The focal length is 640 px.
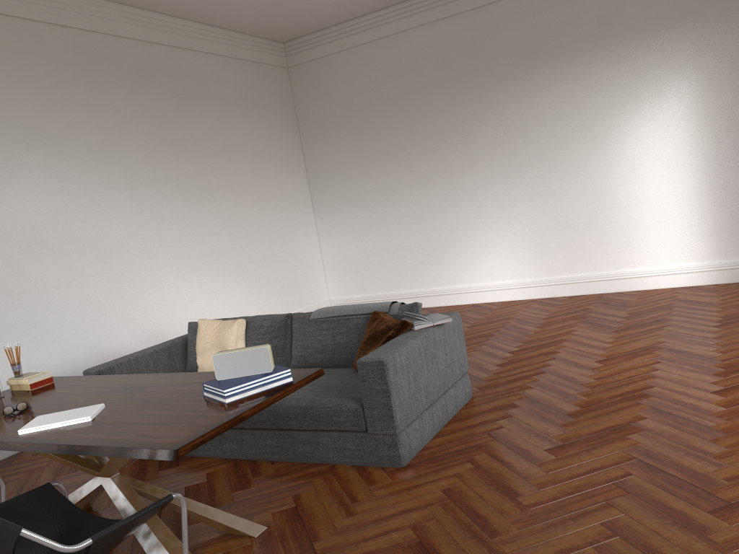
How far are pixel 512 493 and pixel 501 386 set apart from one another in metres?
1.74

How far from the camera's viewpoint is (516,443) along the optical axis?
373 cm

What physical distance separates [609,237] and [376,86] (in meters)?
3.63

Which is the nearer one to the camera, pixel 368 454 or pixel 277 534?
pixel 277 534

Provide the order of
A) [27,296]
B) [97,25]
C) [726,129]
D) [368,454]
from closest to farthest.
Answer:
[368,454], [27,296], [97,25], [726,129]

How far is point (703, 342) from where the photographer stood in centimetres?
507

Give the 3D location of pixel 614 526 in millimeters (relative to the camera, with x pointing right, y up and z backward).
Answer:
(1033, -993, -2698)

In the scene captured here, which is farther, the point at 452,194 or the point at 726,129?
the point at 452,194

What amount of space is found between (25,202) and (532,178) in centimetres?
555

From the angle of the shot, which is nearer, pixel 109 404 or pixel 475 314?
pixel 109 404

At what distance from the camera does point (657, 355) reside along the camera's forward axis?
4939mm

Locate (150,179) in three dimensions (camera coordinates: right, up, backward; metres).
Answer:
(-2.33, 1.18, -6.81)

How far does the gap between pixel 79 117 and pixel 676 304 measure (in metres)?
6.18

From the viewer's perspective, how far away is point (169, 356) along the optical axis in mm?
5389

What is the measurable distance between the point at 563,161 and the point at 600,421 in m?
4.59

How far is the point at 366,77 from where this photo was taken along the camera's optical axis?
8.66 m

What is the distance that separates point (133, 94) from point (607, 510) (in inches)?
238

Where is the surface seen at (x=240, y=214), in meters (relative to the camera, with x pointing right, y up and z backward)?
(-1.62, 0.96, -8.03)

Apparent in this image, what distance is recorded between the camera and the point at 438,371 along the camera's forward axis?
166 inches

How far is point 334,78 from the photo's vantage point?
29.1 ft

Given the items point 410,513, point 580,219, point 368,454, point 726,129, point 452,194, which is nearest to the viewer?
point 410,513

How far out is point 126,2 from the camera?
6.64 m

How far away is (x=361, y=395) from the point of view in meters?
3.90
